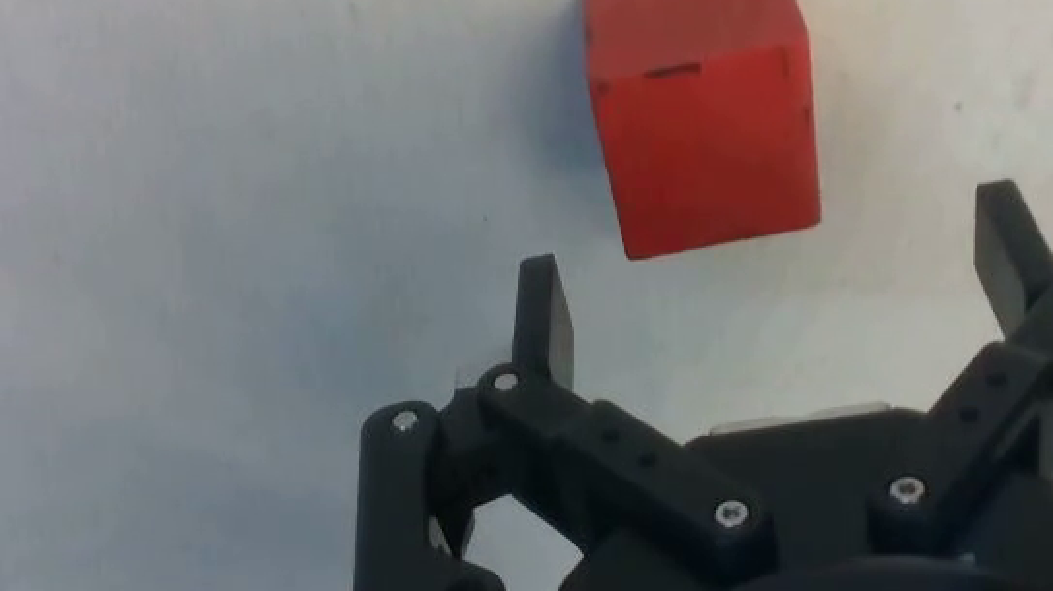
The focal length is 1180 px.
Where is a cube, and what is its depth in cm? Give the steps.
Location: (695, 49)
Opposite edges: (597, 124), (811, 84)
Apparent size = √((811 - 597)² + (124 - 84)²) = 218 px
Actual size ≈ 4.8 cm
Depth = focal length × actual size / apparent size = 1180 × 4.8 / 218 = 26.0 cm
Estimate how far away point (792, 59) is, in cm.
25.7
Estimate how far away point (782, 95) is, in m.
0.262
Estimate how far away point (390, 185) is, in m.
0.332
